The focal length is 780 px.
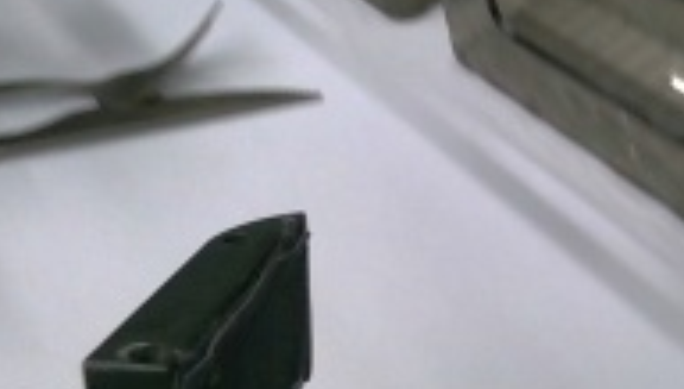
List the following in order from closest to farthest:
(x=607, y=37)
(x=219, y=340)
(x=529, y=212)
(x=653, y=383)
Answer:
(x=219, y=340)
(x=653, y=383)
(x=529, y=212)
(x=607, y=37)

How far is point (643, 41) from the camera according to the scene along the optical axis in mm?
258

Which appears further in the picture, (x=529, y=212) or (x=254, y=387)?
(x=529, y=212)

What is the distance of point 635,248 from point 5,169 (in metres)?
0.222

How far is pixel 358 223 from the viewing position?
0.240m

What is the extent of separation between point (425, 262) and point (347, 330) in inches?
1.16

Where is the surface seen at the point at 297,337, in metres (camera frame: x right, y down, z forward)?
(-0.005, 0.017, 0.096)

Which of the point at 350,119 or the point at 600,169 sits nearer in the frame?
the point at 600,169

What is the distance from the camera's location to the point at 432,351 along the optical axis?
20.4cm

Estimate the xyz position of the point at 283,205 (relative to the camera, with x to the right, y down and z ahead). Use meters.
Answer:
(-0.017, 0.003, 0.254)

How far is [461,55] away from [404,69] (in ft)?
0.077

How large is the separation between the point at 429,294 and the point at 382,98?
0.085 meters

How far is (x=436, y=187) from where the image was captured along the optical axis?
0.790 ft

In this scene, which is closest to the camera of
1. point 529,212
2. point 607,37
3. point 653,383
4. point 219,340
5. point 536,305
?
point 219,340

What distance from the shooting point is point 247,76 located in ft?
0.990

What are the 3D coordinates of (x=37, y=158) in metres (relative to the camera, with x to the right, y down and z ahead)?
(-0.106, -0.013, 0.301)

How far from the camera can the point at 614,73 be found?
0.824ft

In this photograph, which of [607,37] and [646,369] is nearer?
[646,369]

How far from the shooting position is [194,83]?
0.307 m

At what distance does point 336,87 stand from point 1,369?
0.447 feet

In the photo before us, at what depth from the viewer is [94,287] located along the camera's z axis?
0.253 m

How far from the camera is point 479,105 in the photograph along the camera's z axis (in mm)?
260
